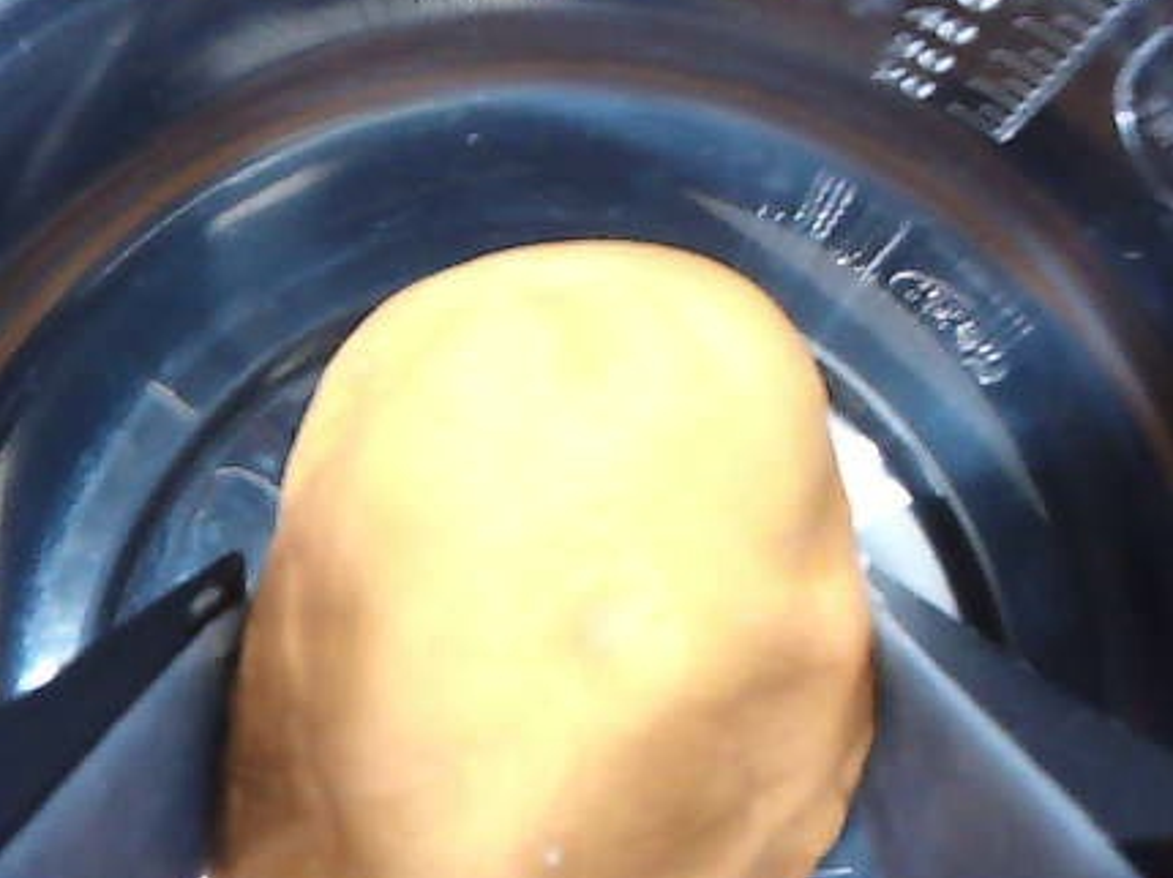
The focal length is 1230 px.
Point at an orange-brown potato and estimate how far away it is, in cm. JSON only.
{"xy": [560, 644], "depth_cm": 10.2}
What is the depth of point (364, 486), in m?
0.112
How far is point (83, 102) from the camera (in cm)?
13.3
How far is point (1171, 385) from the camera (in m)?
0.140
